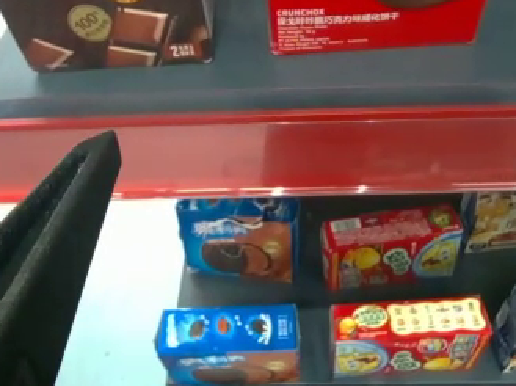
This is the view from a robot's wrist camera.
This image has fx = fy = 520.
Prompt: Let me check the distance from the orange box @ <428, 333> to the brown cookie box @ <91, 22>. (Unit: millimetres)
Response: Roughly 386 millimetres.

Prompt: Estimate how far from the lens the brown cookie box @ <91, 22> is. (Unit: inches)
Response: Roughly 8.7 inches.

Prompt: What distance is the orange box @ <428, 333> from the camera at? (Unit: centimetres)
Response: Roughly 46.5 centimetres.

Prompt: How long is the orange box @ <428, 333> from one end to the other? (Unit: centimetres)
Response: Roughly 14.5 centimetres.

